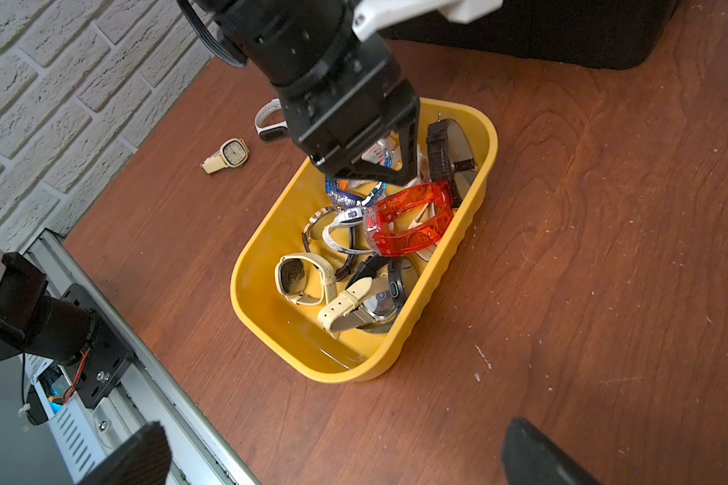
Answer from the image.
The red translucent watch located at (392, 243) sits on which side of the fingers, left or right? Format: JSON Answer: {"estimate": "right"}
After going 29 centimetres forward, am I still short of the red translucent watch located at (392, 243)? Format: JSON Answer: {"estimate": false}
